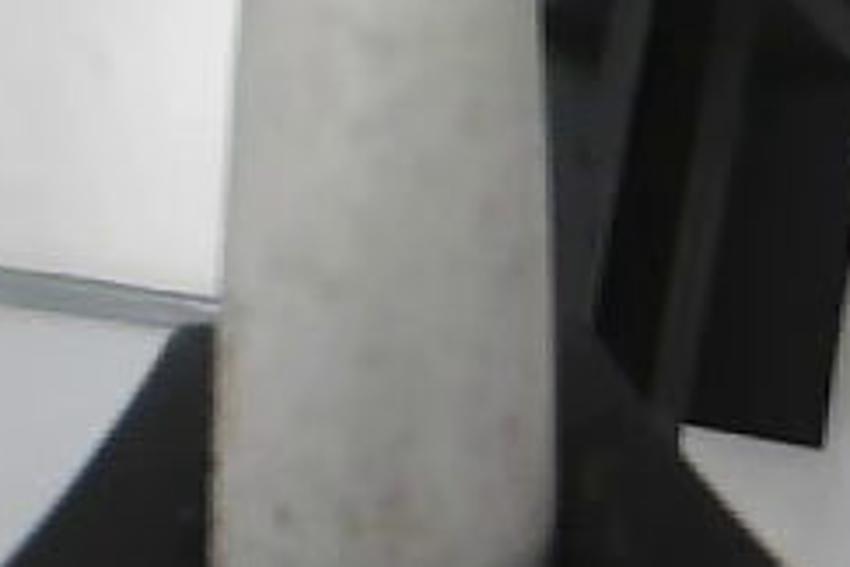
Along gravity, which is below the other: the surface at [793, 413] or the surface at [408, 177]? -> The surface at [793, 413].
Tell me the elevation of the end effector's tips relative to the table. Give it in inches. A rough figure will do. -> Around 9 inches.
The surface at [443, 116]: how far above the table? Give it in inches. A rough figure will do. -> Around 11 inches.
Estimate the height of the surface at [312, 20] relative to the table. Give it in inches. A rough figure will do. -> Around 11 inches.
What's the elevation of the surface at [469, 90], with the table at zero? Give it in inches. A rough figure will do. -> Around 11 inches.
